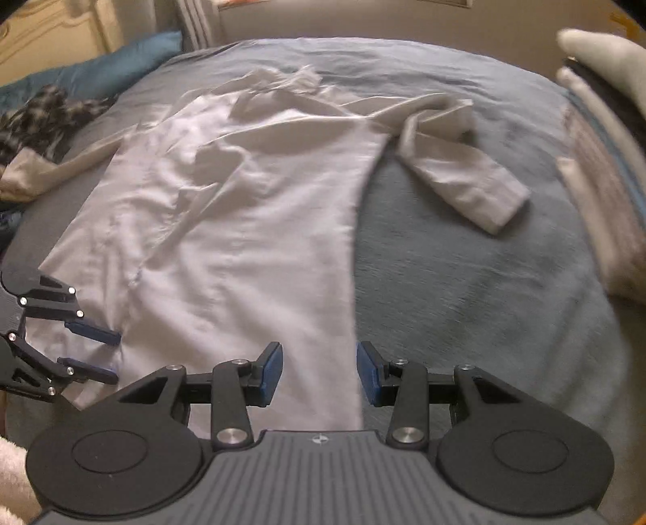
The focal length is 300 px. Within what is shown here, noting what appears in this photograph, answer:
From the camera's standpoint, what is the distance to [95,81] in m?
0.622

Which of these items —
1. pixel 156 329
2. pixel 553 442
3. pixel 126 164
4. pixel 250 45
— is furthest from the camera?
pixel 250 45

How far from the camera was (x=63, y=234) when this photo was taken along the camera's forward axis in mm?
325

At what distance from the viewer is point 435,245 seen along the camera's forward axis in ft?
0.858

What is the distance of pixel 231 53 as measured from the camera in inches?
28.86

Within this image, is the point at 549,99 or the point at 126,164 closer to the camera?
the point at 126,164

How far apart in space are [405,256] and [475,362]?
0.359 ft

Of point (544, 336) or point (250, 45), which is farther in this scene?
point (250, 45)

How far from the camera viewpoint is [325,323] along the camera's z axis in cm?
23.3

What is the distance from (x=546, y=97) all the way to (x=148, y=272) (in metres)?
0.855

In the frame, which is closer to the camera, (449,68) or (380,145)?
(380,145)

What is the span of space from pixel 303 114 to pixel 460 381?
412 mm

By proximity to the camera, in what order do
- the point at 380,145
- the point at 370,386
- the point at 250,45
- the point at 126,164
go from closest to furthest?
1. the point at 370,386
2. the point at 380,145
3. the point at 126,164
4. the point at 250,45

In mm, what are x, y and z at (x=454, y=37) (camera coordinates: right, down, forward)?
(642, -1160, 996)

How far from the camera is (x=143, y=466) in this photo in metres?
0.041

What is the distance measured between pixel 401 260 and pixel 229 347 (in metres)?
0.161

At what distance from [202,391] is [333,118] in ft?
1.194

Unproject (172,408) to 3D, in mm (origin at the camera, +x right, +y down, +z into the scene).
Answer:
(-37, 32, 64)

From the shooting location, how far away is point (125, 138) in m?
0.415

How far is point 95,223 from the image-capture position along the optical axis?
33.5 centimetres

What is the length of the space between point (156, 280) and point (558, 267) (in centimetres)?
40.8

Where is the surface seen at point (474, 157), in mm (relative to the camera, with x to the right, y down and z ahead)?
(182, -144, 304)

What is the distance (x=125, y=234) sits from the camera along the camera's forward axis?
31.9 cm
